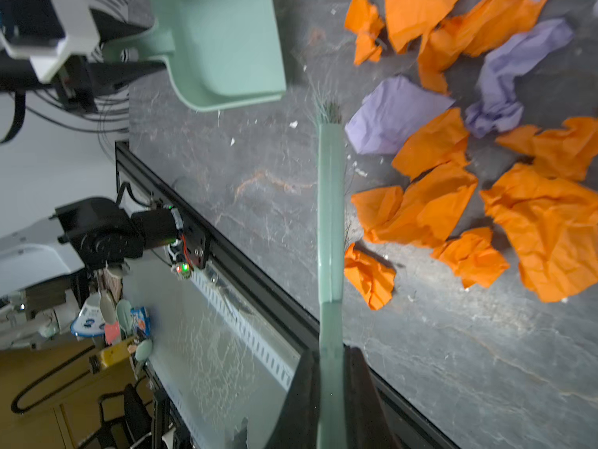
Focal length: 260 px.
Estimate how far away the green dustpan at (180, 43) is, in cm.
26.0
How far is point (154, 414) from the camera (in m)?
0.68
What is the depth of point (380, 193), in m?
0.24
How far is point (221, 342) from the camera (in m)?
0.45
